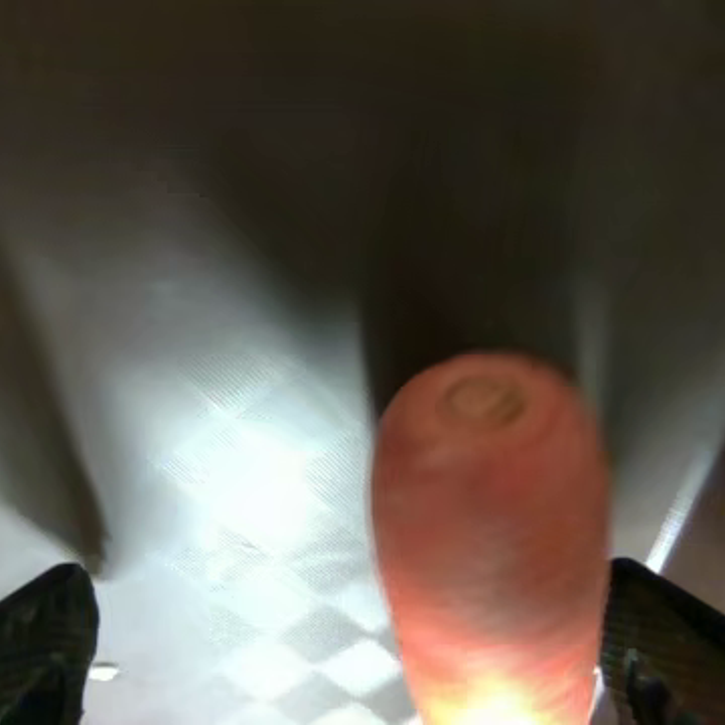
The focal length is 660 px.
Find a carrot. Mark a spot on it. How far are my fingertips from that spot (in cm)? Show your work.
Where the fingertips would meet: at (336, 594), depth: about 9.5 cm
Carrot: at (488, 496), depth: about 7.3 cm
Forward = object depth - fingertip depth = 7.3 - 9.5 = -2.2 cm
Right of the fingertips: about 1.7 cm
Down from the fingertips: about -1.9 cm
Straight-line distance = sqrt(forward^2 + right^2 + down^2) = sqrt((-2.2)^2 + 1.7^2 + (-1.9)^2) = 3.4 cm
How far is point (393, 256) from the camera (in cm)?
8.1
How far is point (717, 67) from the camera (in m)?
0.074
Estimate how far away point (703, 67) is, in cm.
7.4
